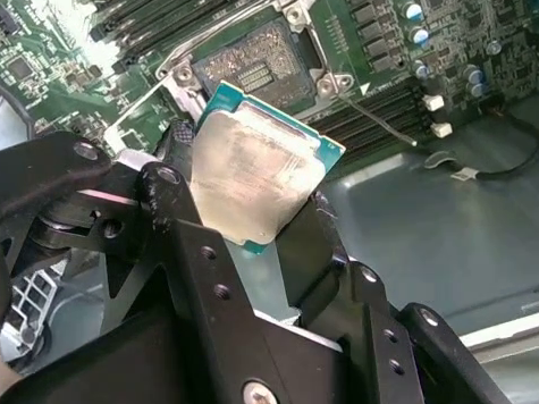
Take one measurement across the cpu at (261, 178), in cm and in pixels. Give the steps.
Actual size ~ 4.2 cm
Endpoints: (193, 140), (305, 203)
Size in the image = sqrt((305 - 193)**2 + (203 - 140)**2) = 129 px
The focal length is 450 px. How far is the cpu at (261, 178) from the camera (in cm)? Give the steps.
Distance = focal length * actual size / size in the image = 450 * 4.2 / 129 = 14.7 cm
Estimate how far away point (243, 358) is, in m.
0.068
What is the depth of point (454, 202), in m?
0.249
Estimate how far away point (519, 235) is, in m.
0.212
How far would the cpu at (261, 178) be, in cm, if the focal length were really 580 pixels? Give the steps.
Distance = focal length * actual size / size in the image = 580 * 4.2 / 129 = 18.9 cm
